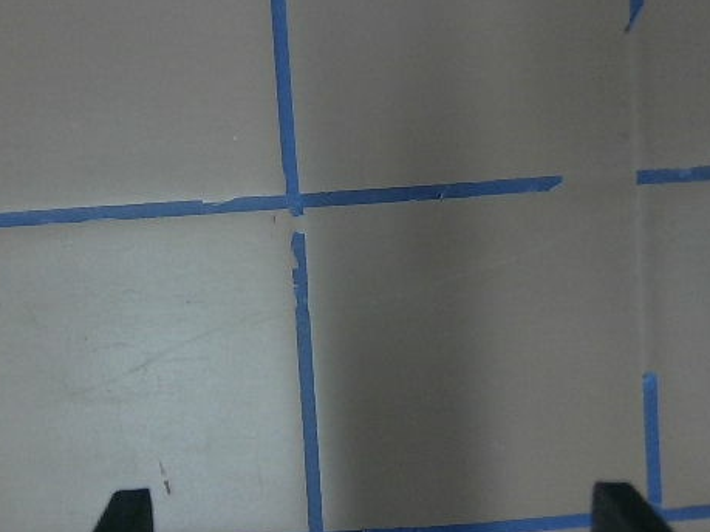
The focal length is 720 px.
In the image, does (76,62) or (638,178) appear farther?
(638,178)

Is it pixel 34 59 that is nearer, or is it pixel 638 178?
pixel 34 59

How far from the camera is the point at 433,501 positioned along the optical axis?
51.7 centimetres

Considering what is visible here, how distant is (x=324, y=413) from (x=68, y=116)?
0.889ft

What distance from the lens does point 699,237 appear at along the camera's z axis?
0.514m

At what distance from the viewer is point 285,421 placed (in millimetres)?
506

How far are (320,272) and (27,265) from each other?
0.668 ft

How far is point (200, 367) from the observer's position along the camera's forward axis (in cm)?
49.9

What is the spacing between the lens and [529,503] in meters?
0.522

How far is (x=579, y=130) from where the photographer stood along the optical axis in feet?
1.647

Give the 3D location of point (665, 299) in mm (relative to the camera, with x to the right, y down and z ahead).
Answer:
(217, 23, 516)

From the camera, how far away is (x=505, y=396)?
514 mm

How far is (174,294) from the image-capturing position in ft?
1.618

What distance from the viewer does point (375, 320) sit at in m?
0.504

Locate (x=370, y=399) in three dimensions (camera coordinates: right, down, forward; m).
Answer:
(0.011, 0.094, 0.508)

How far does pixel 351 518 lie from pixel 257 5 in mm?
364

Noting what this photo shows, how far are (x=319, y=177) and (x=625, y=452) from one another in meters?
0.291

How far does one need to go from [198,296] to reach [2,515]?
8.26 inches

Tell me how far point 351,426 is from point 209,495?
4.41 inches

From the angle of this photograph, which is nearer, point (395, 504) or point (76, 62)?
point (76, 62)

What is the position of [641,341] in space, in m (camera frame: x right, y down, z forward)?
(0.200, 0.052, 0.517)
